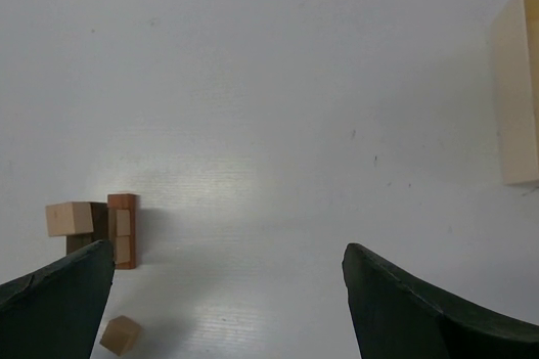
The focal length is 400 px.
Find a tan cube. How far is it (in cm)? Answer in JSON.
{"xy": [121, 335], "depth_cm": 45.6}
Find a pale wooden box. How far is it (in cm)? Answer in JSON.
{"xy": [525, 34], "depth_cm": 34.0}
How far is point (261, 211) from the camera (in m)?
0.451
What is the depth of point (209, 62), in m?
0.472
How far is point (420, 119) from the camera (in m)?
0.418
